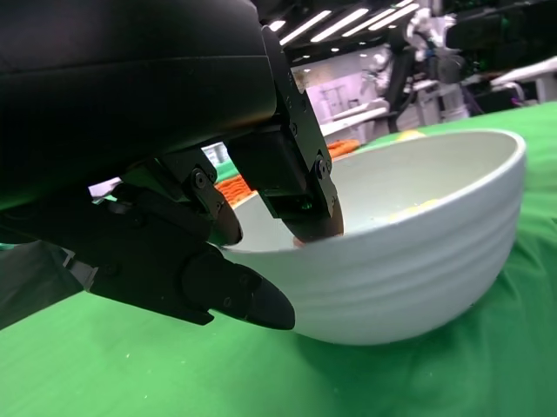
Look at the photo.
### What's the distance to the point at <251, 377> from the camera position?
9.0 in

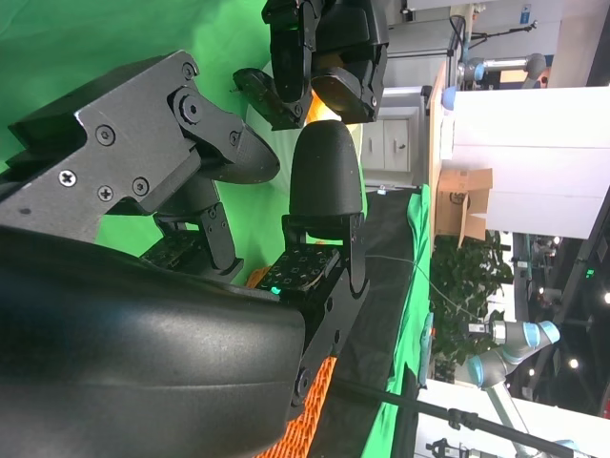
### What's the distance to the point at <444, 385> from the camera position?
74.3 in

